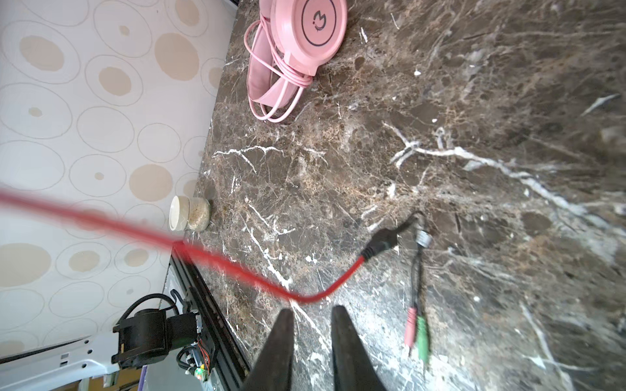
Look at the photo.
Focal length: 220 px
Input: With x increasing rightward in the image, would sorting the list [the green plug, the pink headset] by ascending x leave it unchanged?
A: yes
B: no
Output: B
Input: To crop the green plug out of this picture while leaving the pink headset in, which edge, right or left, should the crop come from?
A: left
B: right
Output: B
